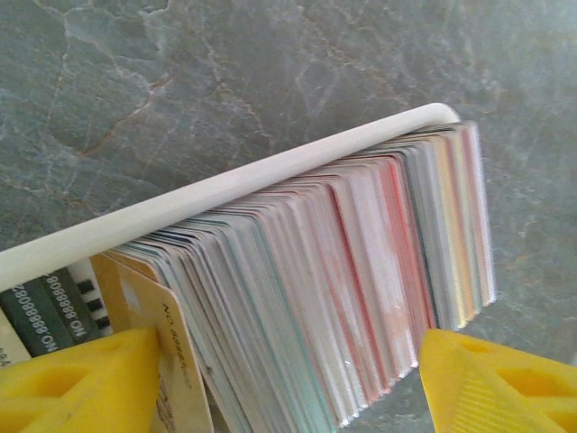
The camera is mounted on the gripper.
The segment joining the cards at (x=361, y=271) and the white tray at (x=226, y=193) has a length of 44 mm.
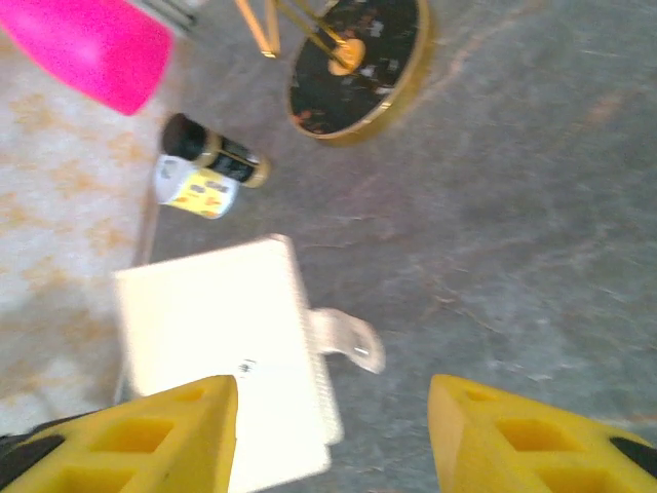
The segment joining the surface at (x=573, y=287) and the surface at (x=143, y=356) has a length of 223 mm.
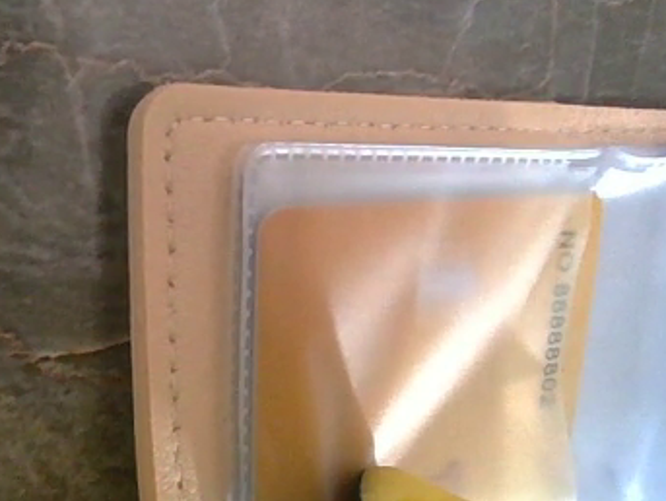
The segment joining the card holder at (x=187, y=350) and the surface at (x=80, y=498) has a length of 20 mm.
